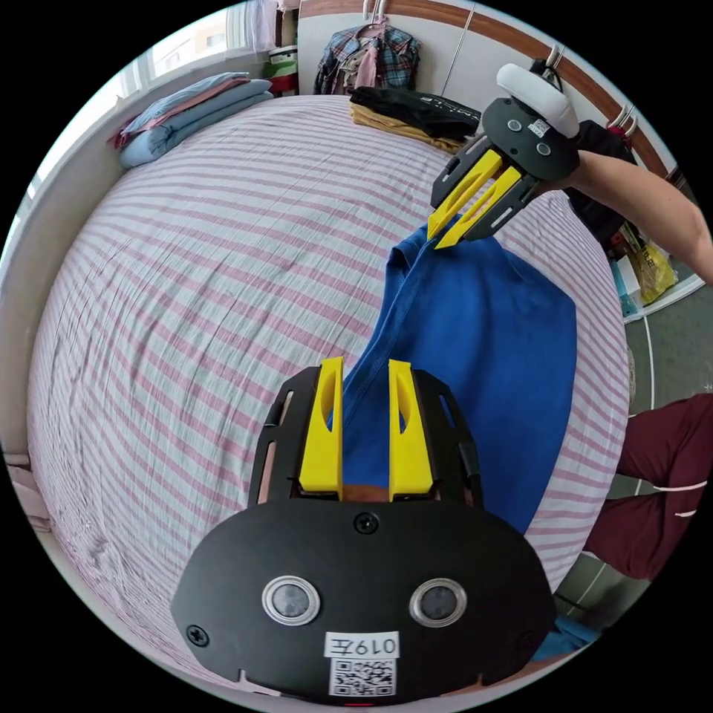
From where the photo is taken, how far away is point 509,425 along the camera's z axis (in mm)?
240

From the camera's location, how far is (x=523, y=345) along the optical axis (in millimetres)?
269

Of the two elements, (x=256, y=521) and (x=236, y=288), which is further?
(x=236, y=288)

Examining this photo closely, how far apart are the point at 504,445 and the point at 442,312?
20.5cm

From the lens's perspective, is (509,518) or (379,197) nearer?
(509,518)

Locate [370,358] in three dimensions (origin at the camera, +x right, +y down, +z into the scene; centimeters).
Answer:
(1.4, -0.4, 23.3)

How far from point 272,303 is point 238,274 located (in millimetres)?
77

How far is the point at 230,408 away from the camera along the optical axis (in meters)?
0.224

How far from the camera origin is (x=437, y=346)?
25.1cm

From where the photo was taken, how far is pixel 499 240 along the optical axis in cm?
31.5

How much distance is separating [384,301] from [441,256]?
11.7 centimetres

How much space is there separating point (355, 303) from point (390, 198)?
233 mm

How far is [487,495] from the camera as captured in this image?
0.720 ft

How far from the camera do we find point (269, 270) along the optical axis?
10.10 inches

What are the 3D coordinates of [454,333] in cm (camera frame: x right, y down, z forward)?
(12.6, -3.6, 25.7)

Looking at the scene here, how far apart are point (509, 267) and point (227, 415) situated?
0.483 meters

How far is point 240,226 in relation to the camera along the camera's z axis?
0.267 meters

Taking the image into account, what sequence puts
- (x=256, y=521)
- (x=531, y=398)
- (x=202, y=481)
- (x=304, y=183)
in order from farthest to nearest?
(x=304, y=183), (x=531, y=398), (x=202, y=481), (x=256, y=521)

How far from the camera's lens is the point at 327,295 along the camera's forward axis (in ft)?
0.839

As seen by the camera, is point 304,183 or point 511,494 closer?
point 511,494

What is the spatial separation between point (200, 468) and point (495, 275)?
1.707 feet

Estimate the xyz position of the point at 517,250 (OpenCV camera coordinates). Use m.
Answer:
(0.322, -0.225, 0.316)

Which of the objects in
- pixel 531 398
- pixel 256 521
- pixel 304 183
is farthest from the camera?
pixel 304 183
